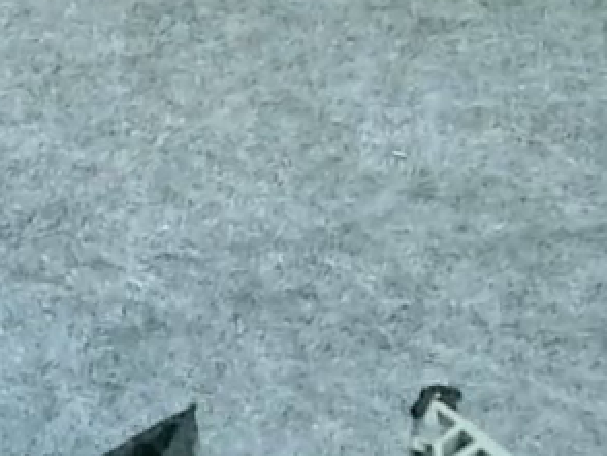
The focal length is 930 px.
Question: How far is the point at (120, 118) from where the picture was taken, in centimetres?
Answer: About 22.5 centimeters

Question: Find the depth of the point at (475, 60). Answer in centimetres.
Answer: About 23.0 centimeters

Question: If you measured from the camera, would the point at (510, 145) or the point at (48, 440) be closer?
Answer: The point at (48, 440)

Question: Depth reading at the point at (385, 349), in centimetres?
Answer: About 19.8 centimeters

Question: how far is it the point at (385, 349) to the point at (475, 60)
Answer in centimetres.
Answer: About 7.6 centimeters

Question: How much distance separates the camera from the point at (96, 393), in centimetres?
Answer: About 19.4 centimeters

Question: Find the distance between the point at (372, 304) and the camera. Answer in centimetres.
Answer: About 20.2 centimeters

